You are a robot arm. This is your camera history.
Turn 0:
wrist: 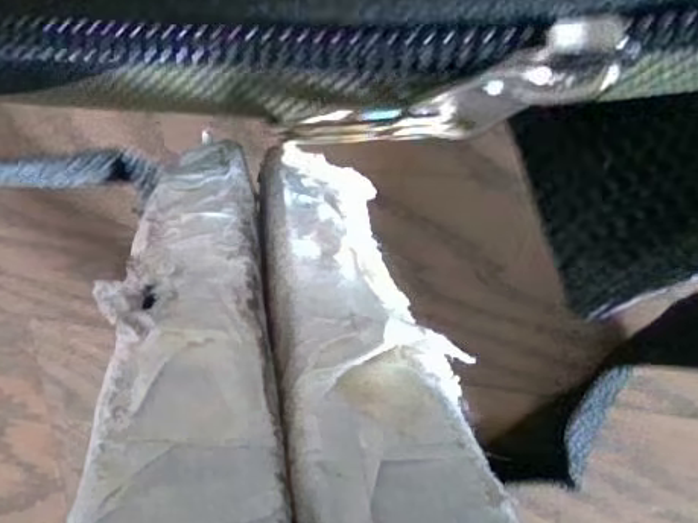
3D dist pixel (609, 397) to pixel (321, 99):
19 centimetres
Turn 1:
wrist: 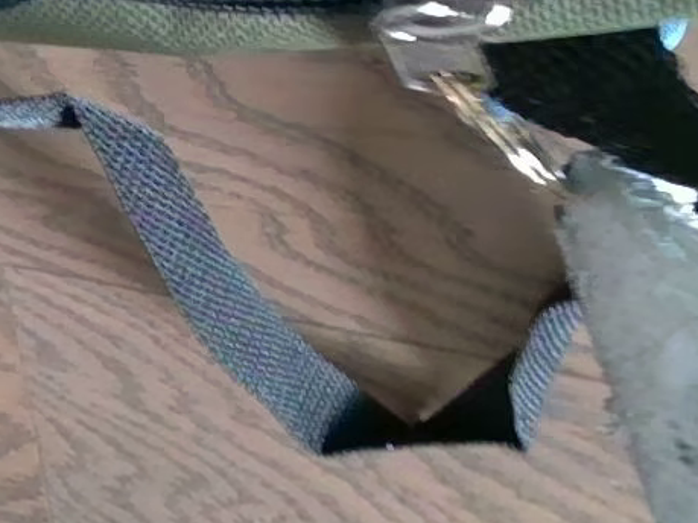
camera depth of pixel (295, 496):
33 centimetres
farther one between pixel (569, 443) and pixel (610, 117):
pixel (569, 443)
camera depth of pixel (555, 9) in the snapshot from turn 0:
9 centimetres
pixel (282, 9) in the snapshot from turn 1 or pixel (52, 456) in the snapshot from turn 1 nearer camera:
pixel (282, 9) in the snapshot from turn 1
